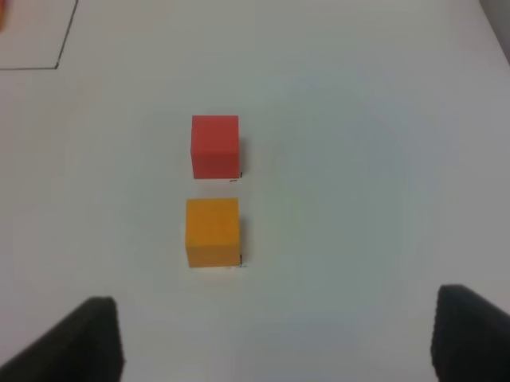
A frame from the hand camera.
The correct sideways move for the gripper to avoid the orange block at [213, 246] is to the right.
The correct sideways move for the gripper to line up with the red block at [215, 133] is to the left.
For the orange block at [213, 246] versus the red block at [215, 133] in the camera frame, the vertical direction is down.
